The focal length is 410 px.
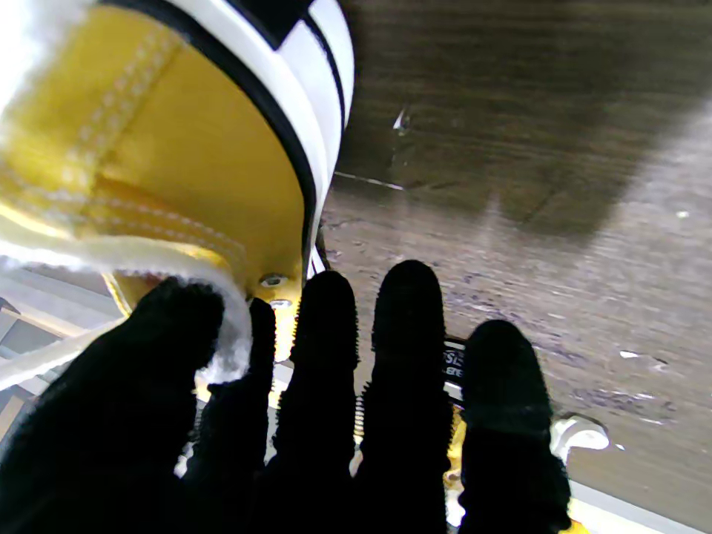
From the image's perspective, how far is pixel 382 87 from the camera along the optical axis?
10.1 centimetres

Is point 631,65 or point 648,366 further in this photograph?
point 648,366

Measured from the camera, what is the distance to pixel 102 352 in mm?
63

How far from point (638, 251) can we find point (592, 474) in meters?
0.36

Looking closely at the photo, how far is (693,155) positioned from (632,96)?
0.02 metres

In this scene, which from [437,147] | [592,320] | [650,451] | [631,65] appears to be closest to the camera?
[631,65]

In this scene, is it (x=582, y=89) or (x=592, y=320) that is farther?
(x=592, y=320)

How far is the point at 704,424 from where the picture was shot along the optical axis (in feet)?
0.69

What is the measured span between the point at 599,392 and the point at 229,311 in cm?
21.1

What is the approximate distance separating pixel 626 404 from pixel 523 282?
0.12 meters

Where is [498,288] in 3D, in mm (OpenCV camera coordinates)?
(55, 9, 166)

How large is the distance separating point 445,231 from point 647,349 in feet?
0.31

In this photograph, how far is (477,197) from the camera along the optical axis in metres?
0.12

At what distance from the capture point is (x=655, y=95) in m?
0.08

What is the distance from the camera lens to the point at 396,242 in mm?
165

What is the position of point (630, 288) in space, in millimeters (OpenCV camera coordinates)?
(84, 7, 137)

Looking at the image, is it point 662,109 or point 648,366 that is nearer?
point 662,109

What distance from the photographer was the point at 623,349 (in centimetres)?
17.5

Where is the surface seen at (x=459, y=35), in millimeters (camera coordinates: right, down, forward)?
(19, -45, 84)

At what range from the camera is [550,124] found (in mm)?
94

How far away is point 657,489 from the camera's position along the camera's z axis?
353 millimetres

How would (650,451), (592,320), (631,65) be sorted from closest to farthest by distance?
1. (631,65)
2. (592,320)
3. (650,451)
